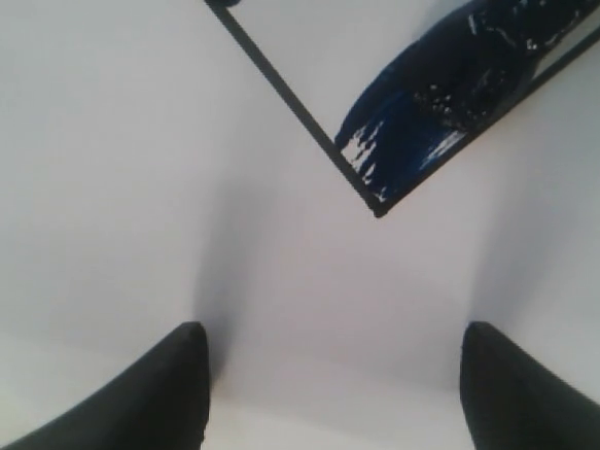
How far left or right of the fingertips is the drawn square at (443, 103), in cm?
2.5 centimetres right
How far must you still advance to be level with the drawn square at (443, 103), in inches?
0.7 inches
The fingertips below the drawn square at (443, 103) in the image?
yes
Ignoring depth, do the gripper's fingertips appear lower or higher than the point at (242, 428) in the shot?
higher
